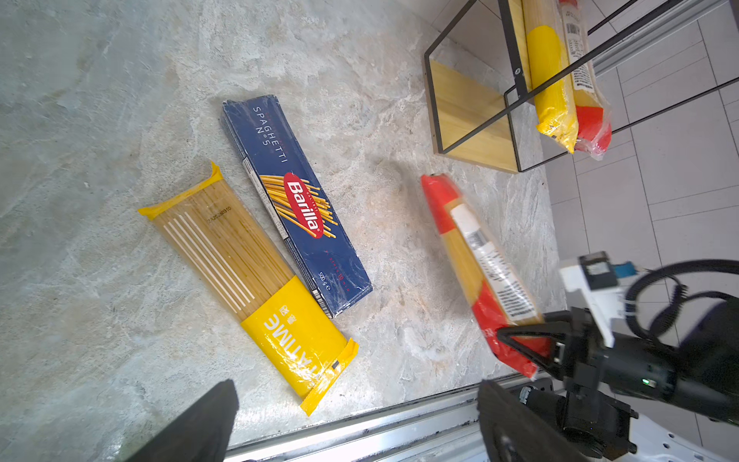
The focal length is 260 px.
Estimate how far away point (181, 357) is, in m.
0.261
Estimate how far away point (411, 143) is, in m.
0.495
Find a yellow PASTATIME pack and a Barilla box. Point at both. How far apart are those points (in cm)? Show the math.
Yellow PASTATIME pack: at (291, 329), depth ≈ 29.3 cm
Barilla box: at (296, 201), depth ≈ 31.6 cm
Offset in the image plane ≈ 14.0 cm
Depth offset = 31.6 - 29.3 = 2.3 cm
Distance = √(offset in the image plane² + depth offset²) = √(14.0² + 2.3²) = 14.2 cm
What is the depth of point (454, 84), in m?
0.591
